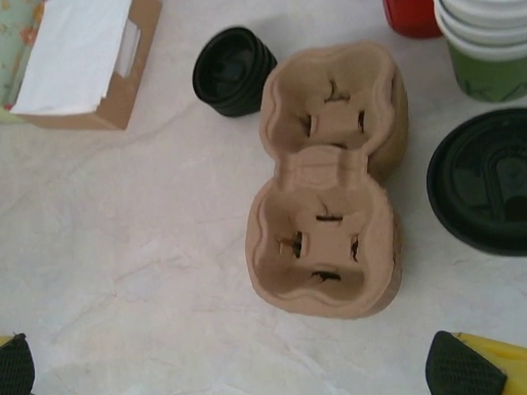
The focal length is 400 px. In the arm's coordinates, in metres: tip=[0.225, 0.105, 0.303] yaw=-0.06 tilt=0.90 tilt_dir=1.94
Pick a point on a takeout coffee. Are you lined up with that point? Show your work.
Takeout coffee: at (503, 181)
Spot straight below the gripper: (391, 345)
Error right in the picture: about 0.087 m
Error up in the picture: about 0.087 m
Picture right, in the arm's axes = (cos(yaw), sin(yaw)) = (cos(-0.06), sin(-0.06)) = (0.998, -0.060)
Picture up, in the arm's axes = (-sin(yaw), cos(yaw)) = (0.060, 0.998)
Move = error right * picture right + error up * picture up = 0.087 * (0.998, -0.060) + 0.087 * (0.060, 0.998) = (0.092, 0.082) m
New position = tip + move = (0.225, 0.105) + (0.092, 0.082) = (0.317, 0.187) m
Distance to move = sqrt(0.092^2 + 0.082^2) = 0.123 m
Lined up (within 0.02 m)? 0.123 >= 0.02, so no
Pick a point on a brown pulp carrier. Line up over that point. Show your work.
Brown pulp carrier: at (329, 181)
Spot straight below the gripper: (391, 345)
Error right in the picture: about -0.015 m
Error up in the picture: about 0.114 m
Picture right, in the arm's axes = (cos(yaw), sin(yaw)) = (cos(-0.06), sin(-0.06)) = (0.998, -0.060)
Picture up, in the arm's axes = (-sin(yaw), cos(yaw)) = (0.060, 0.998)
Move = error right * picture right + error up * picture up = -0.015 * (0.998, -0.060) + 0.114 * (0.060, 0.998) = (-0.008, 0.115) m
New position = tip + move = (0.225, 0.105) + (-0.008, 0.115) = (0.217, 0.220) m
Distance to move = sqrt((-0.008)^2 + 0.115^2) = 0.115 m
Lined up already (within 0.02 m)? 0.115 >= 0.02, so no
